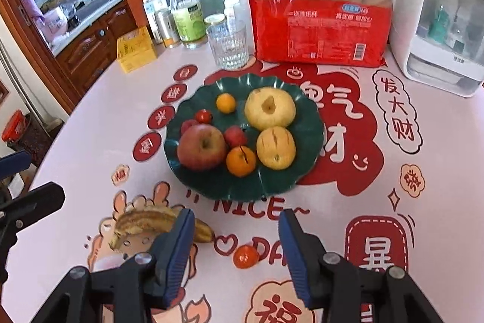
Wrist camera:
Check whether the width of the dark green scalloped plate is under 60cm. yes
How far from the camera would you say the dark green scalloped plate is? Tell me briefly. Roughly 30.4cm.
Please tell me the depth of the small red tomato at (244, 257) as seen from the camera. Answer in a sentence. The depth is 23.8cm.
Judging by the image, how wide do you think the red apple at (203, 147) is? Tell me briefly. Approximately 6.6cm.
